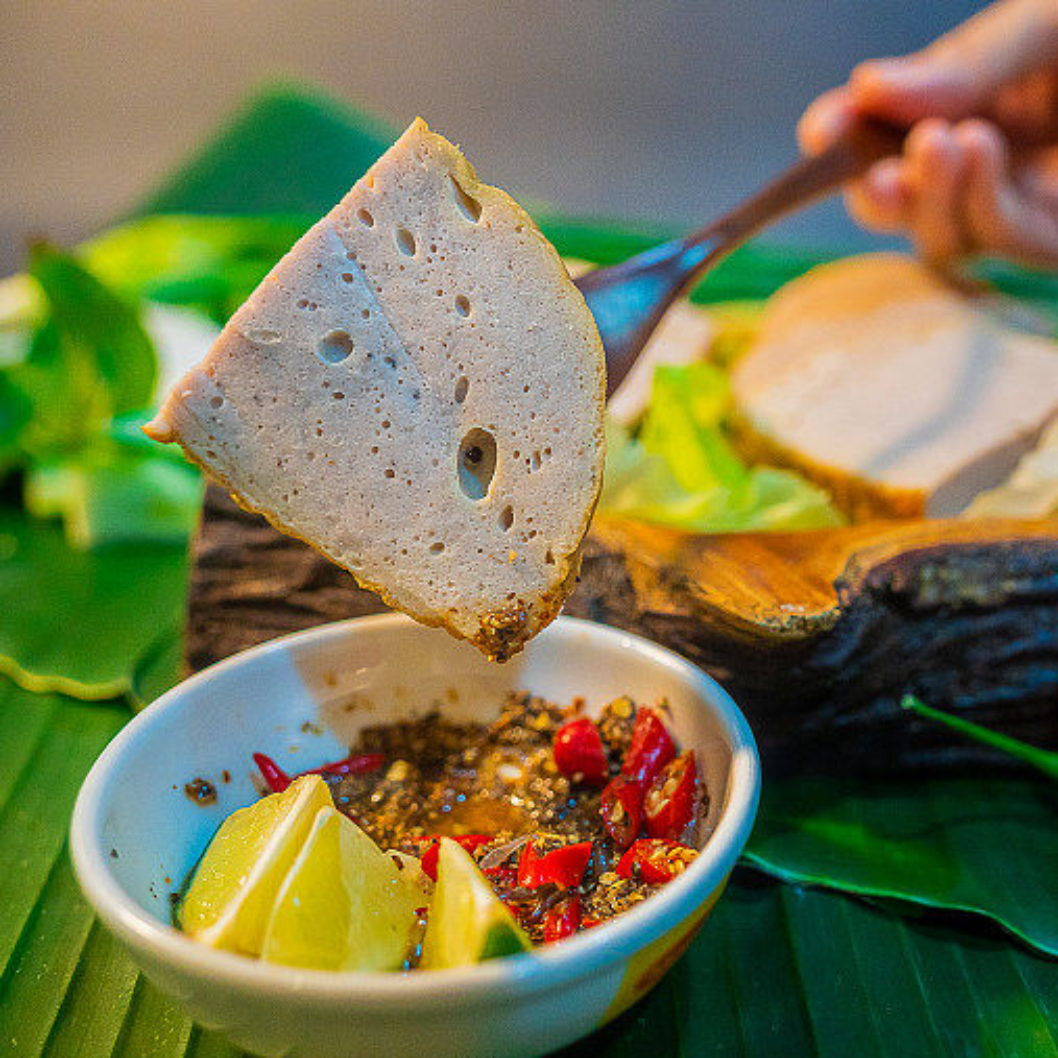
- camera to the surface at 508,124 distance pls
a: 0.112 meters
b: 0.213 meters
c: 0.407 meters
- c
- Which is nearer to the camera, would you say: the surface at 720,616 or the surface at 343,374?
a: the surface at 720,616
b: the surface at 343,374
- b
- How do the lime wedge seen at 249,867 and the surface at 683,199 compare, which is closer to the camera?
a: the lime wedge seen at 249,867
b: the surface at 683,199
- a
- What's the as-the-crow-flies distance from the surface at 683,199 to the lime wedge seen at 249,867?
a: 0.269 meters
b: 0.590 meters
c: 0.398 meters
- a
